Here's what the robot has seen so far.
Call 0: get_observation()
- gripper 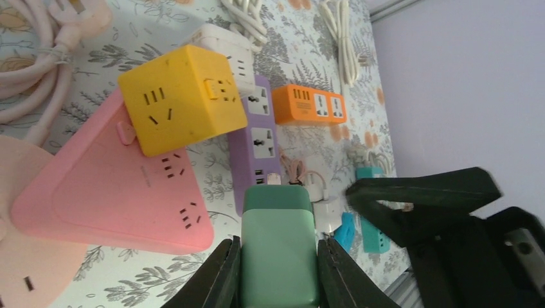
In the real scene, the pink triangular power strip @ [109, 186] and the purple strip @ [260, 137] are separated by 16.9 cm, point to point.
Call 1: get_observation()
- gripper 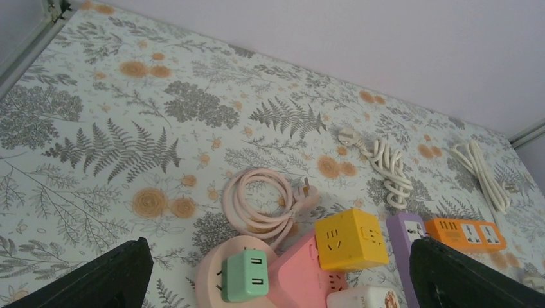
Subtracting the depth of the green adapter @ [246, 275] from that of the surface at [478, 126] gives 54.6 cm.
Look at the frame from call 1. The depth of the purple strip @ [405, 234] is 42.2 cm.
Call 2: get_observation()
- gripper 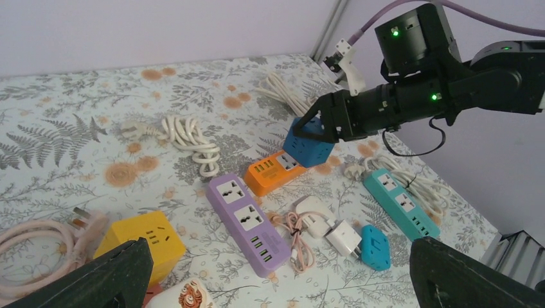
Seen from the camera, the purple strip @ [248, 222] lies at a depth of 40.0 cm.
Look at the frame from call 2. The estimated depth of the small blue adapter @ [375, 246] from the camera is 44.8 cm.
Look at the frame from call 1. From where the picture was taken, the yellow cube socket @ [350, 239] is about 30.9 cm away.
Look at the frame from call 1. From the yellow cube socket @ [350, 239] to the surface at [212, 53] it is 42.8 cm.
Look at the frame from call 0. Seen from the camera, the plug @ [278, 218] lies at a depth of 10.0 cm.
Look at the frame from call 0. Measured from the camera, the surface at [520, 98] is 59.8 cm away.
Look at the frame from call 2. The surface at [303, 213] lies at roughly 45.8 cm from the camera.
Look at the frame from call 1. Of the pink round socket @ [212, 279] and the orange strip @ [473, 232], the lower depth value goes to the pink round socket.
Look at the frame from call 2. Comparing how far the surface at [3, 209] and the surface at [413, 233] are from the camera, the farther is the surface at [413, 233].
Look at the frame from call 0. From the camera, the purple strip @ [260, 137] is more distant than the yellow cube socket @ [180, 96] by 13.3 cm.
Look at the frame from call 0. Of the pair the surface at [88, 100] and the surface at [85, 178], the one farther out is the surface at [88, 100].
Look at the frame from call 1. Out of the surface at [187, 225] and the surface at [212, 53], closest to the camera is the surface at [187, 225].
